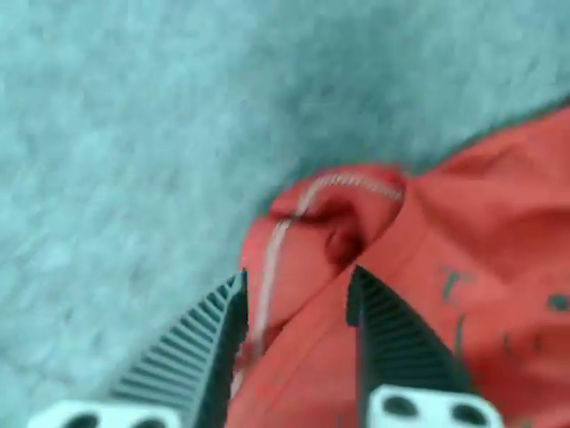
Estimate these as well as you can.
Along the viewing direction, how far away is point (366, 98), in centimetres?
17.5 cm.
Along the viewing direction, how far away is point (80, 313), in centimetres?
19.4 cm.
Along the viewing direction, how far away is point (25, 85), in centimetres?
17.1 cm.
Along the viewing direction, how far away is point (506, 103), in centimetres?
17.4 cm.
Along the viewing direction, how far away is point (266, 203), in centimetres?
18.3 cm.
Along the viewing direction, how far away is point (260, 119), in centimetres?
17.5 cm.
